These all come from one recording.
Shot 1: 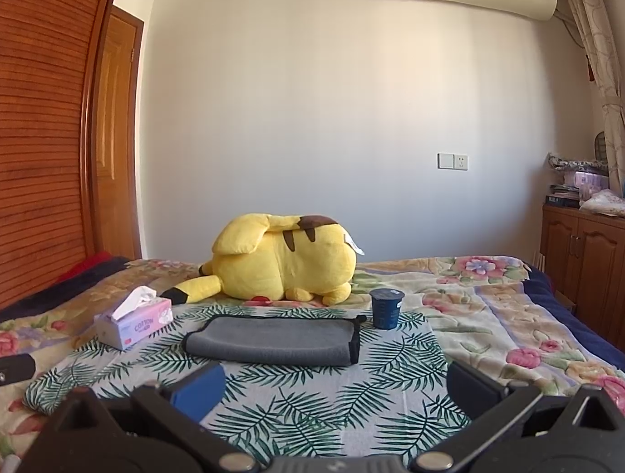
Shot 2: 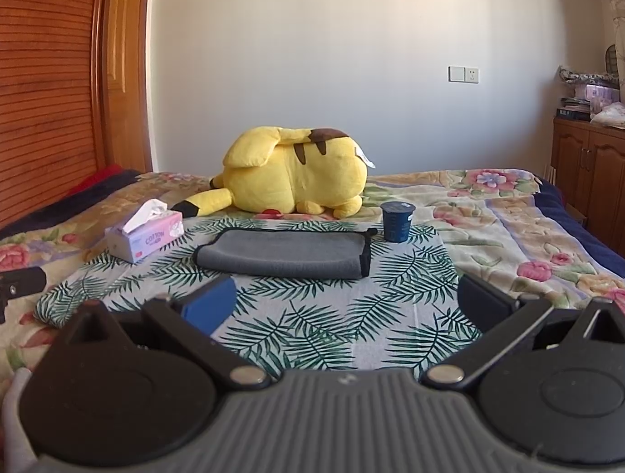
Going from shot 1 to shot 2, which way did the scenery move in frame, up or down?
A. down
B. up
B. up

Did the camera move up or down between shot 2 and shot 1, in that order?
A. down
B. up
B. up

